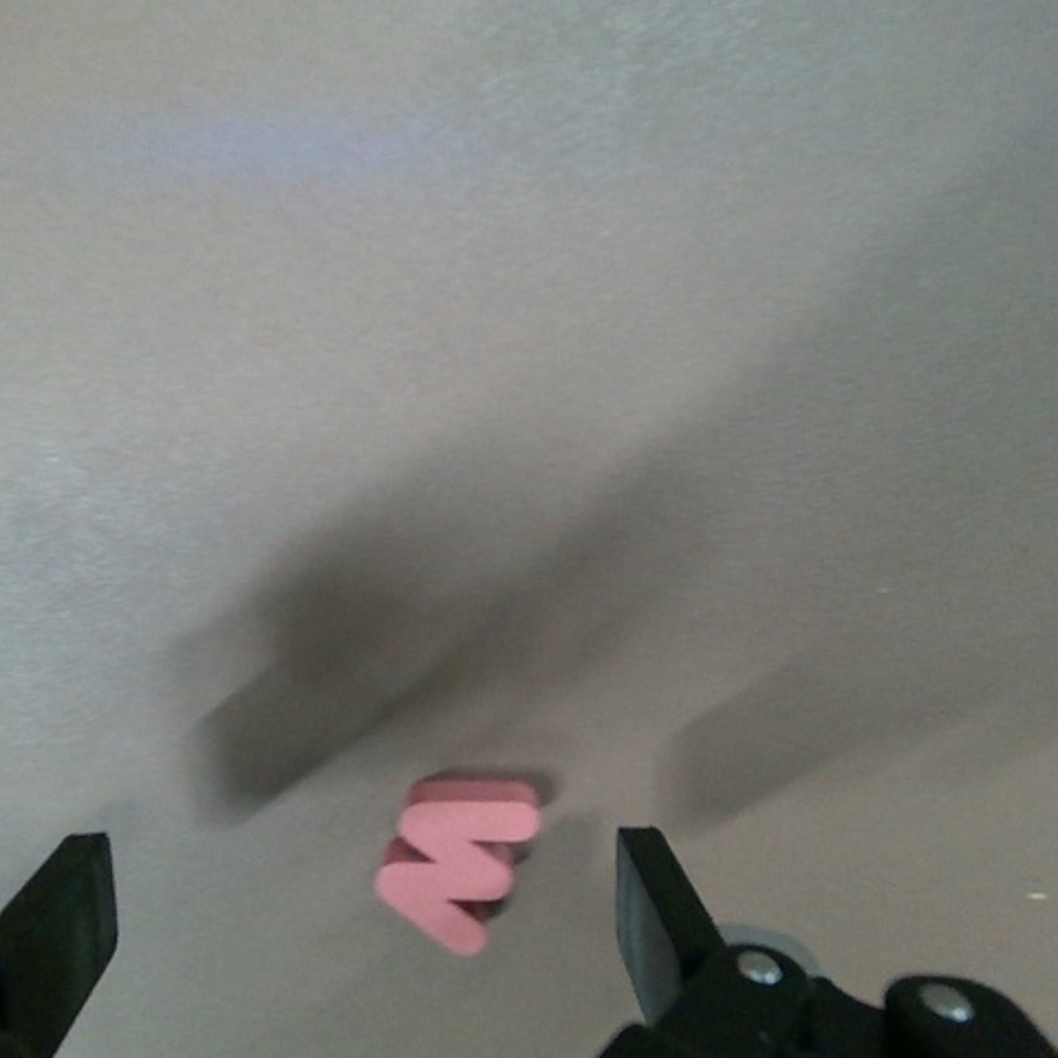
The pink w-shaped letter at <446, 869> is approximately 1 inch in width.
